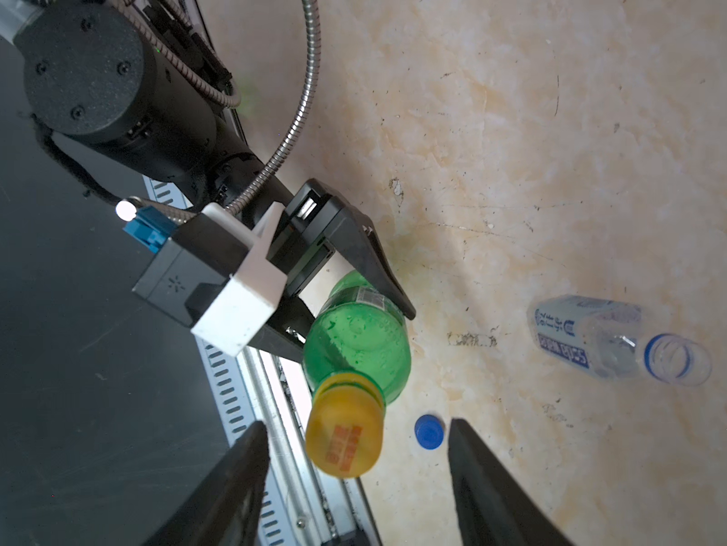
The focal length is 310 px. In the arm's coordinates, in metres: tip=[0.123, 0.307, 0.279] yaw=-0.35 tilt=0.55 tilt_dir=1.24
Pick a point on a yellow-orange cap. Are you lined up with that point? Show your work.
Yellow-orange cap: pixel (344, 437)
Spot straight below the gripper: (361, 416)
Offset right in the picture ≈ -0.007 m
Offset up in the picture ≈ -0.007 m
Picture right, in the arm's axes = (cos(yaw), sin(yaw)) = (cos(-0.35), sin(-0.35)) = (0.939, -0.343)
Picture up, in the arm's axes = (-sin(yaw), cos(yaw)) = (0.343, 0.939)
Move = offset right × picture right + offset up × picture up = -0.007 × (0.939, -0.343) + (-0.007) × (0.343, 0.939) = (-0.009, -0.004) m
New position = tip + move = (0.123, 0.307) + (-0.009, -0.004) = (0.114, 0.303) m
Length of the move = √((-0.009)² + (-0.004)²) = 0.010 m
Lined up (within 0.02 m)? 0.010 < 0.02, so yes
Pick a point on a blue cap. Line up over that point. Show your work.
Blue cap: pixel (428, 432)
Spot straight below the gripper: (361, 416)
Offset right in the picture ≈ 0.074 m
Offset up in the picture ≈ -0.100 m
Picture right, in the arm's axes = (cos(yaw), sin(yaw)) = (cos(-0.35), sin(-0.35)) = (0.939, -0.343)
Picture up, in the arm's axes = (-sin(yaw), cos(yaw)) = (0.343, 0.939)
Move = offset right × picture right + offset up × picture up = 0.074 × (0.939, -0.343) + (-0.100) × (0.343, 0.939) = (0.035, -0.119) m
New position = tip + move = (0.123, 0.307) + (0.035, -0.119) = (0.158, 0.188) m
Length of the move = √(0.035² + (-0.119)²) = 0.124 m
Lined up to begin with (within 0.02 m)? 0.124 ≥ 0.02, so no
